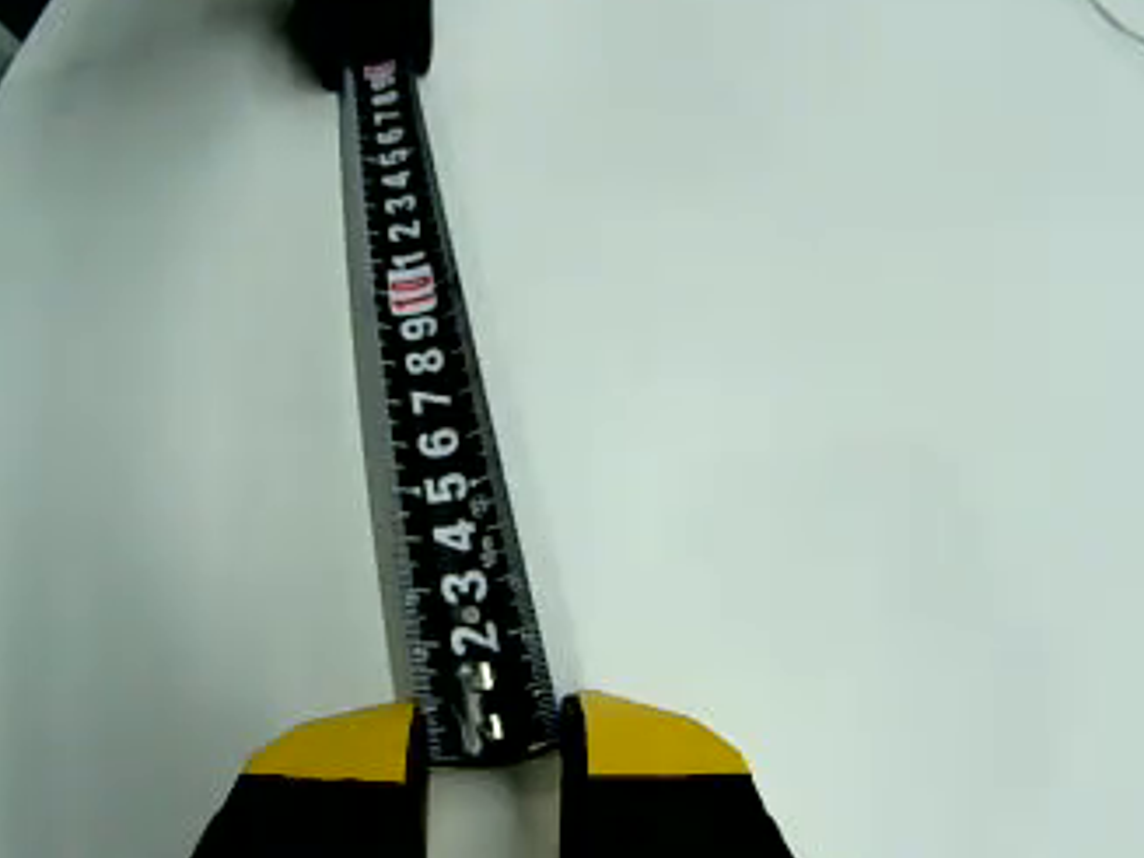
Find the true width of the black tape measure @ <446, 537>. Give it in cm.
2.6cm
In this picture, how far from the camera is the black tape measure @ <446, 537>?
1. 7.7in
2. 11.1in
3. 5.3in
3. 5.3in
